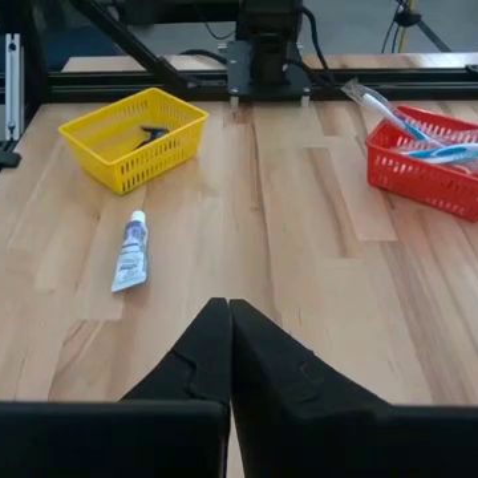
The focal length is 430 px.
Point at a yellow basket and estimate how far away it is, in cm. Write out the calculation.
Position in the image: (104, 134)
Edges: (81, 165), (196, 107)
Apparent size = √((196 - 81)² + (165 - 107)²) = 129 px
True size ≈ 15.8 cm
Distance = focal length · true size / apparent size = 430 · 15.8 / 129 = 52.7 cm
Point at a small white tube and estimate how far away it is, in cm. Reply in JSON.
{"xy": [133, 264], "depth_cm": 40.7}
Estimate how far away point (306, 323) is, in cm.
37.5
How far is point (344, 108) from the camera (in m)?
0.643
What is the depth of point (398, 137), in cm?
50.8
